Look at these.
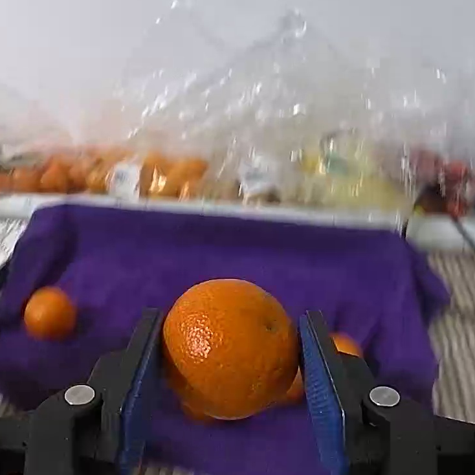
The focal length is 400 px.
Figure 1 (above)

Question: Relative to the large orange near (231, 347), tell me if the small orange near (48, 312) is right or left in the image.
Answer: left

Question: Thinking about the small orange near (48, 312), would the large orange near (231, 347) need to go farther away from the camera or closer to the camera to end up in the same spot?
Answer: farther

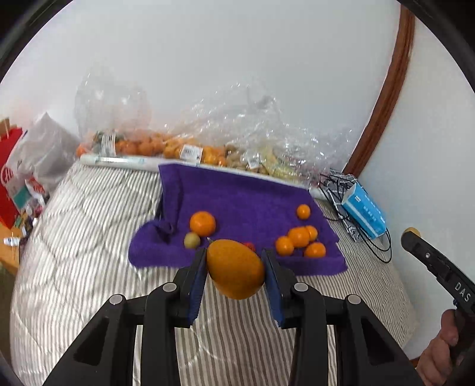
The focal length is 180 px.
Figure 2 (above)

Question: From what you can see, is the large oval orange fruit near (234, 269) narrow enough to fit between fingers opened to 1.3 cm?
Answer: no

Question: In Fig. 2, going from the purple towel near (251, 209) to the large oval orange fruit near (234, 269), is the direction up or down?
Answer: down

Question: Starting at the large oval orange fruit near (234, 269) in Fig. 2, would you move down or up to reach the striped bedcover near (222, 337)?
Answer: down

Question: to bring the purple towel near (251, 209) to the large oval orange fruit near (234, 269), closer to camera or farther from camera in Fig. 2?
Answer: closer

